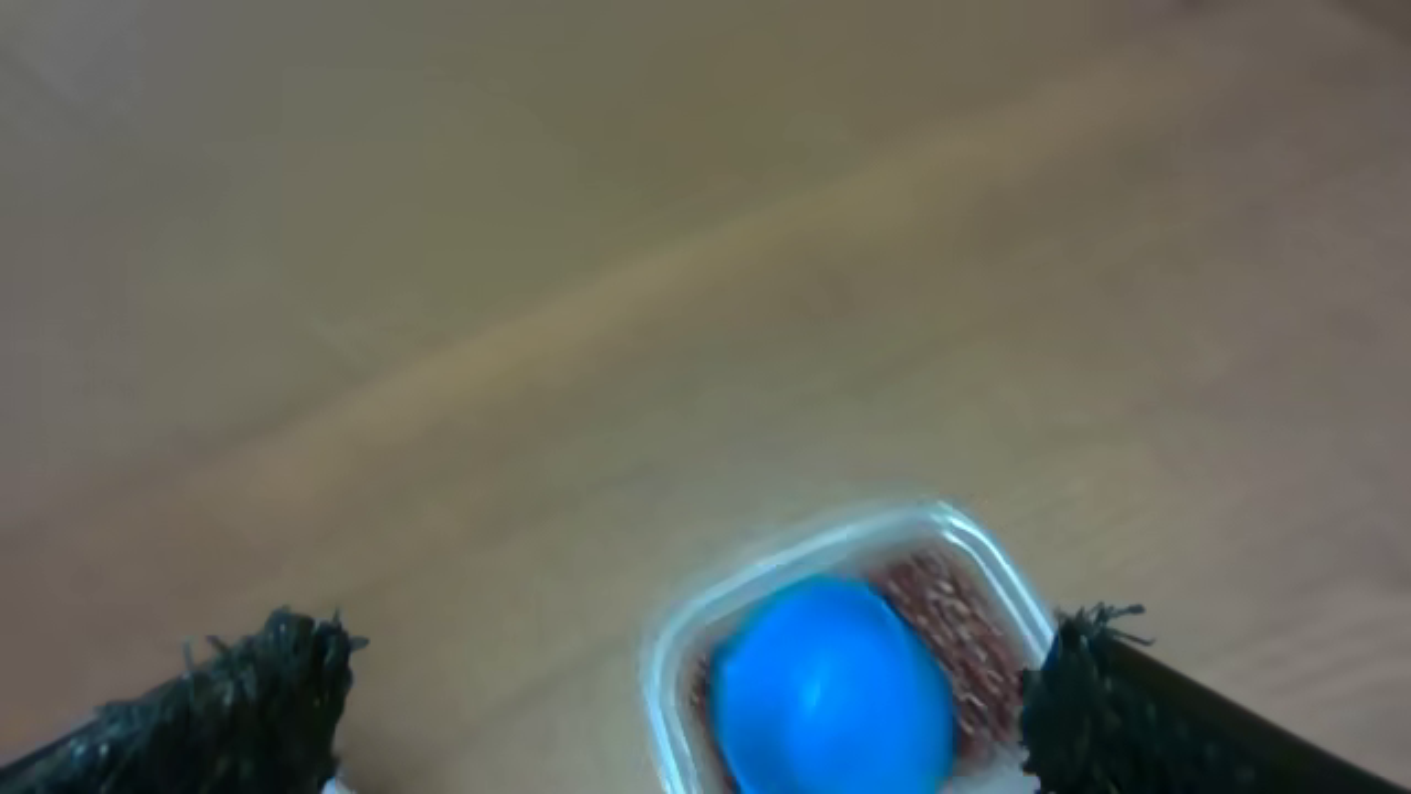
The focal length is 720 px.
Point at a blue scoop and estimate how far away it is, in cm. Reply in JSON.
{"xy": [830, 704], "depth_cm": 27.9}
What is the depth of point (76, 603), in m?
0.47
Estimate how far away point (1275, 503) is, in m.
0.34
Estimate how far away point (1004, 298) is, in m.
0.43
